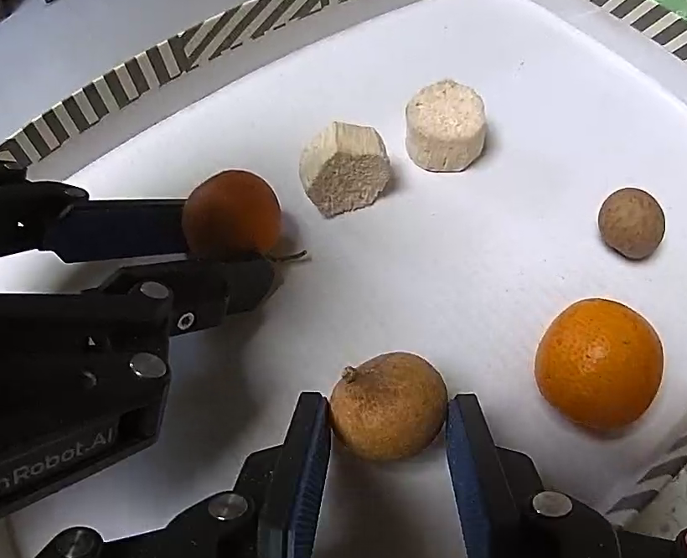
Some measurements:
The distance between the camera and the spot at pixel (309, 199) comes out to 182 millimeters.
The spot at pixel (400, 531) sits 120 millimeters from the camera.
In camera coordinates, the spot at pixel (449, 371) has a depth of 141 millimeters.
